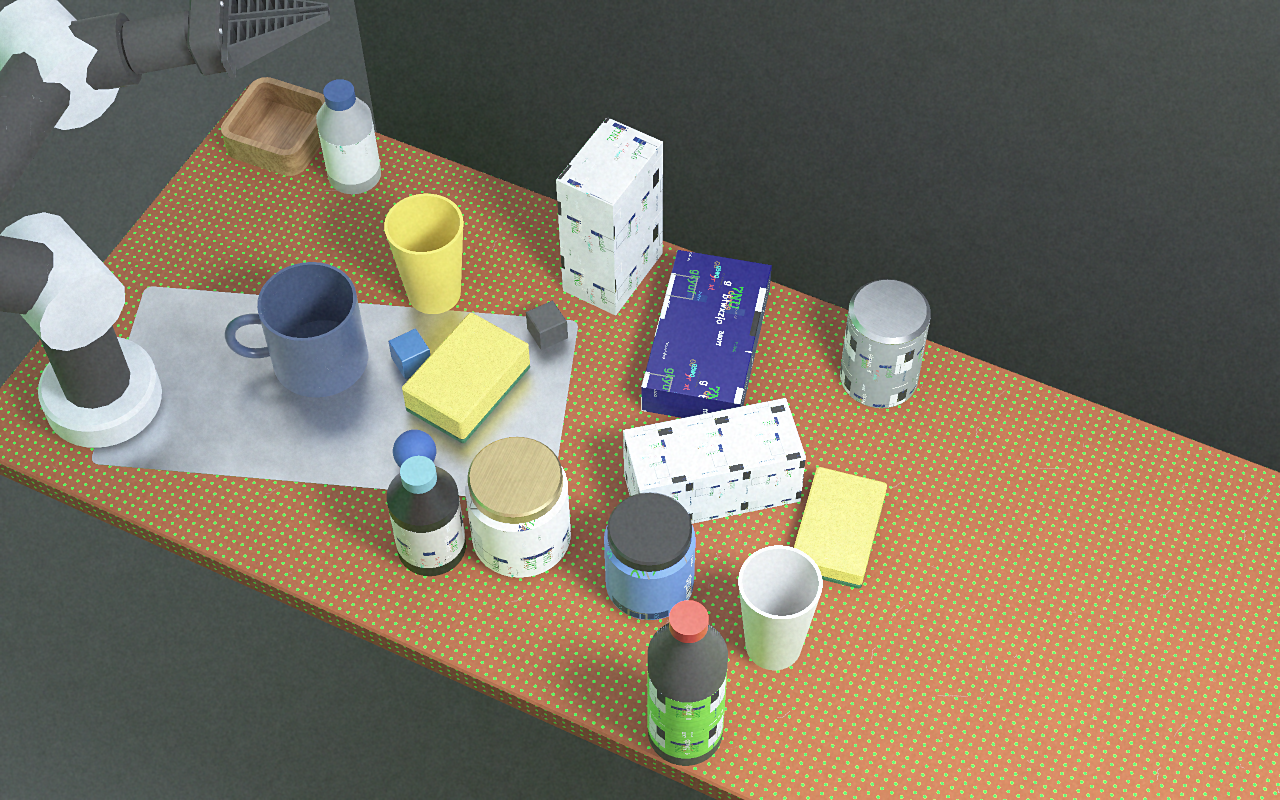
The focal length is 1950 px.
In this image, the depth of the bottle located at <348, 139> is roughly 192 centimeters.
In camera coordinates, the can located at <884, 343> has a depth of 175 centimeters.
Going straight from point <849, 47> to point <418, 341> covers 52 centimeters.
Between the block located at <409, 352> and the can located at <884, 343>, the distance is 45 centimeters.
